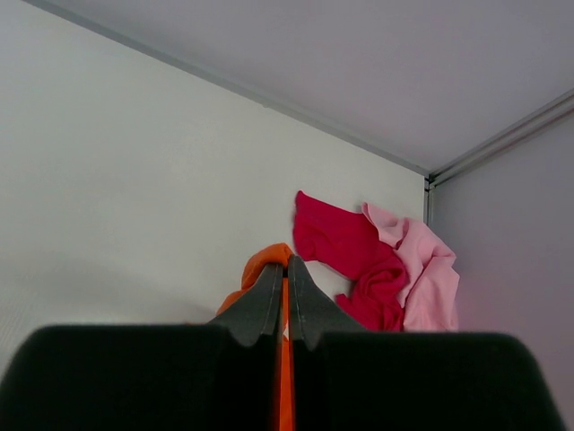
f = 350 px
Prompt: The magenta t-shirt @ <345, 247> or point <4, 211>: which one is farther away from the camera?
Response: Ranking the magenta t-shirt @ <345, 247> and point <4, 211> by depth, the farther comes out as the magenta t-shirt @ <345, 247>.

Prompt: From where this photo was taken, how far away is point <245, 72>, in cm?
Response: The distance between the lens and point <245, 72> is 67.0 centimetres.

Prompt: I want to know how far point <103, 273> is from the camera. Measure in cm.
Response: The distance between the lens and point <103, 273> is 49.1 centimetres.

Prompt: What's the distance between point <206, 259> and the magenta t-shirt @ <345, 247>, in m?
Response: The 3D distance between point <206, 259> and the magenta t-shirt @ <345, 247> comes to 0.249 metres.

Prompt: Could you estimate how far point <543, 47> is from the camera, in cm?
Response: The distance between the lens and point <543, 47> is 52.5 centimetres.

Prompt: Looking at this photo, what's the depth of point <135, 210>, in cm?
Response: The camera sees point <135, 210> at a depth of 53.6 centimetres.

